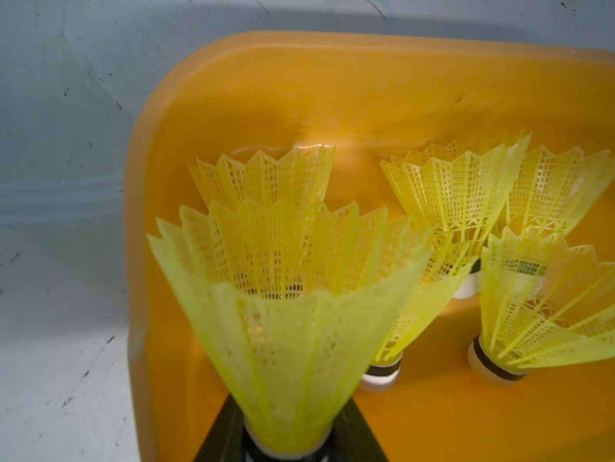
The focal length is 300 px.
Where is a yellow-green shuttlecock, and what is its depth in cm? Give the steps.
Position in the image: (561, 182)
Edges: (519, 175), (593, 203)
Size in pixels = sqrt((593 - 519)^2 + (203 - 175)^2) = 79 px
Real size: about 3.7 cm
Distance from the camera = focal length * real size / size in pixels = 300 * 3.7 / 79 = 14.1 cm
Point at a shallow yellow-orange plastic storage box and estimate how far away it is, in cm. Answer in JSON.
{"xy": [372, 95], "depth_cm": 13.0}
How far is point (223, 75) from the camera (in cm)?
10.3
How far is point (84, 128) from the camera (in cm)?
14.7
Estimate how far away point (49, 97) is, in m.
0.145
